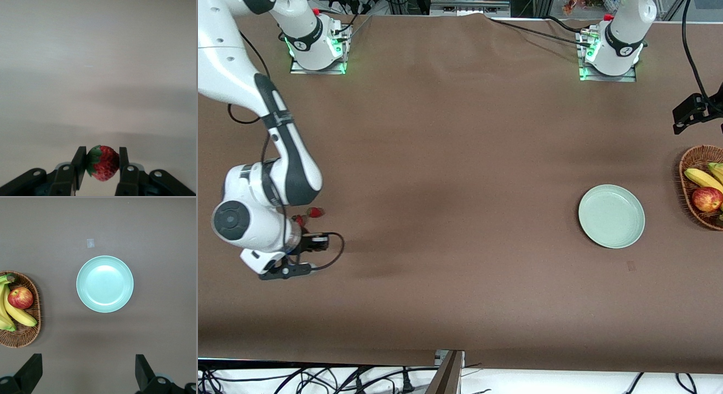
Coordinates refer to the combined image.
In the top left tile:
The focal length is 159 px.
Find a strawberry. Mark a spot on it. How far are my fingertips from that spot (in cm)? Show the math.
Where the fingertips would meet: at (103, 156), depth ~ 16.4 cm
Strawberry: at (102, 163), depth ~ 14.1 cm
Ahead = object depth - fingertip depth = 14.1 - 16.4 = -2.3 cm
Right of the fingertips ~ 0.1 cm
Down from the fingertips ~ -0.2 cm
Distance = sqrt(ahead**2 + right**2 + down**2) = sqrt((-2.3)**2 + 0.1**2 + (-0.2)**2) = 2.3 cm
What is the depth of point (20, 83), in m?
0.222
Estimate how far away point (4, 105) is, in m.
0.228
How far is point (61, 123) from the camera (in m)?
0.228
